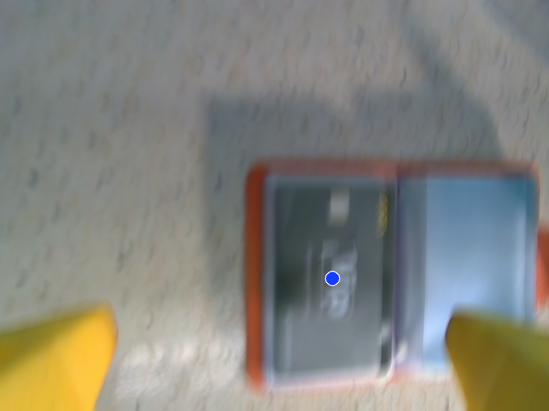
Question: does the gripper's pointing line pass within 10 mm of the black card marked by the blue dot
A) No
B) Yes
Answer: A

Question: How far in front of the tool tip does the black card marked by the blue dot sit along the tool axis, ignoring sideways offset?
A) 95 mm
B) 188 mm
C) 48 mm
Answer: C

